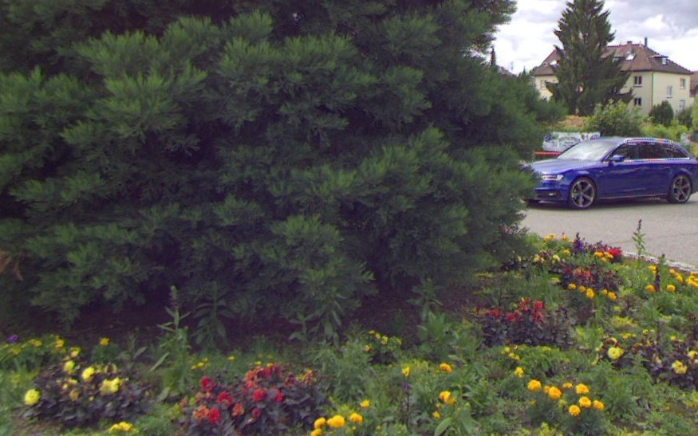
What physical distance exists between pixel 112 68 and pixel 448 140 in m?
2.49

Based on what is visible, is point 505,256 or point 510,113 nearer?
point 510,113

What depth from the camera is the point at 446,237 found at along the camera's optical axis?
490 centimetres

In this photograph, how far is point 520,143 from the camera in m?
6.00

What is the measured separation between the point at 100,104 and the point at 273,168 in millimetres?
1036

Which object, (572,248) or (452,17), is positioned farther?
(572,248)

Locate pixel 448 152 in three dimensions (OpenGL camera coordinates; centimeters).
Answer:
(70, 44, -548)

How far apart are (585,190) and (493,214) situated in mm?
10699

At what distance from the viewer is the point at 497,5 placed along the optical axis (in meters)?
6.87

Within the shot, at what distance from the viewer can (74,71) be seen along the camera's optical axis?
187 inches

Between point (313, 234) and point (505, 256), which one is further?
point (505, 256)

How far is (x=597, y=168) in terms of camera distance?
1595cm

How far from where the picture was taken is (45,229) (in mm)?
4432

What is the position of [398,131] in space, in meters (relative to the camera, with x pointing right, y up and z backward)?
(0.36, 0.60, -5.59)

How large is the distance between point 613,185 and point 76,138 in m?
13.8

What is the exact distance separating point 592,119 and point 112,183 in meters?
28.6

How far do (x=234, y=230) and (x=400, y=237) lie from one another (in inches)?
43.2

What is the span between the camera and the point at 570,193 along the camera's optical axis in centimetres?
1597

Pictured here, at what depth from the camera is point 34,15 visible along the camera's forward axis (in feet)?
15.2

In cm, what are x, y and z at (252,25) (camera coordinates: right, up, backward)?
(-56, 107, -448)

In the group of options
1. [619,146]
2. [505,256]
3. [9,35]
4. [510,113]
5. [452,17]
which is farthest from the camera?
[619,146]

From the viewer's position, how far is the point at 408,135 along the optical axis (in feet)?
15.7

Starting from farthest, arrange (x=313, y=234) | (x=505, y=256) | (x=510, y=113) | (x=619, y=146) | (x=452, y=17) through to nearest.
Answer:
(x=619, y=146), (x=505, y=256), (x=510, y=113), (x=452, y=17), (x=313, y=234)
